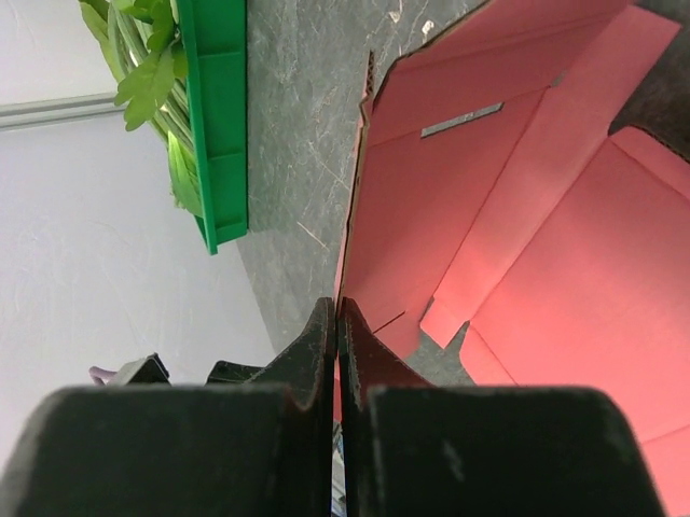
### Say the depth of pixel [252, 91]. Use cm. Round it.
Depth: 42 centimeters.

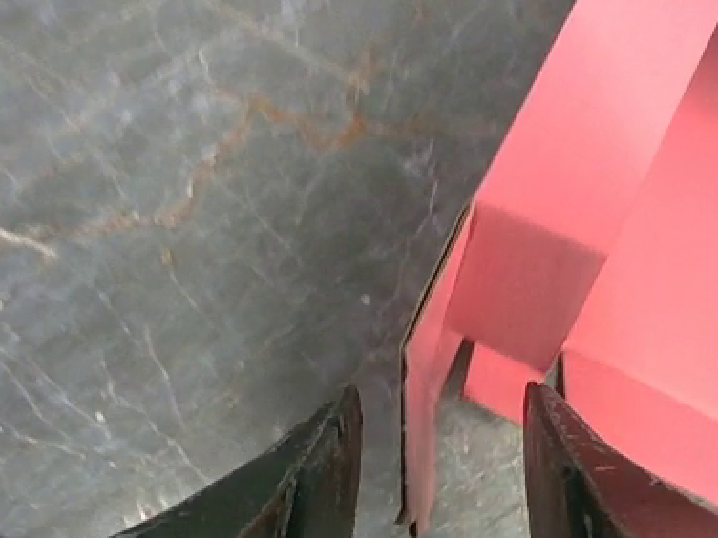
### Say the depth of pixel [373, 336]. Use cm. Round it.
Depth: 19 centimeters.

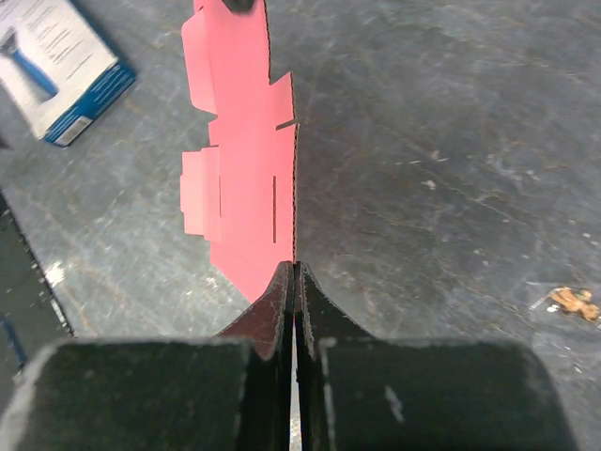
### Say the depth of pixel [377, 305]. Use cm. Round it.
Depth: 30 centimeters.

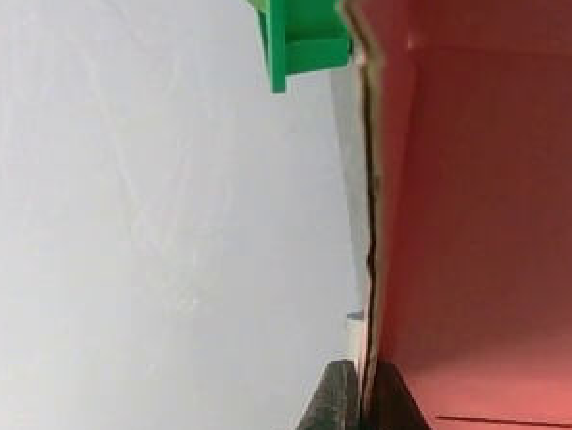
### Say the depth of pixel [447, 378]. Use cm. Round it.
Depth: 16 centimeters.

